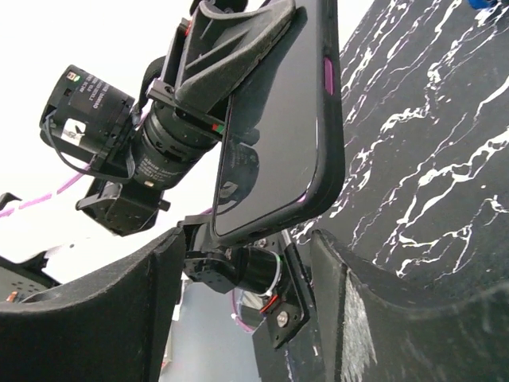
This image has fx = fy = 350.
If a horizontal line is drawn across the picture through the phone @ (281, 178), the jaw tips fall below it.
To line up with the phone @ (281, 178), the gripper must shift right.
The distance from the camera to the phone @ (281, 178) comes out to 125 mm.
